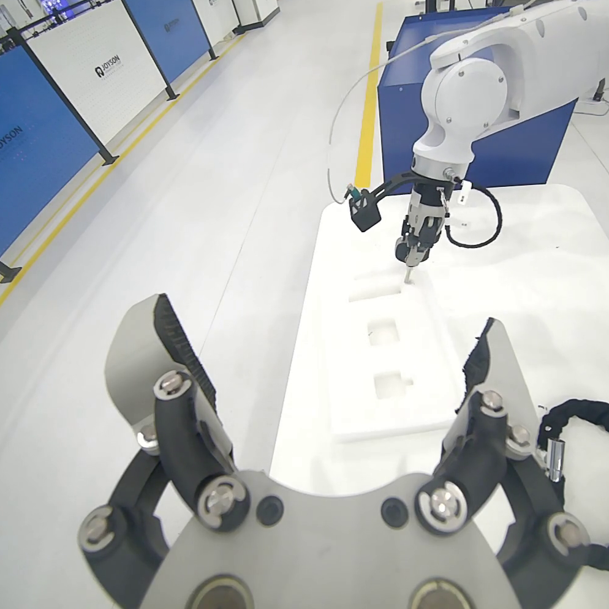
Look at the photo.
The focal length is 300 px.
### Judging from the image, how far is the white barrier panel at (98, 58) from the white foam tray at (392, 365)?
around 4035 mm

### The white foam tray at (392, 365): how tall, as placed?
around 30 mm

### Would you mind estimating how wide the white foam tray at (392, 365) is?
around 202 mm

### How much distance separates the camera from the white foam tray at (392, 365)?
around 455 mm

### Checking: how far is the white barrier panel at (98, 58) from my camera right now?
around 2580 mm

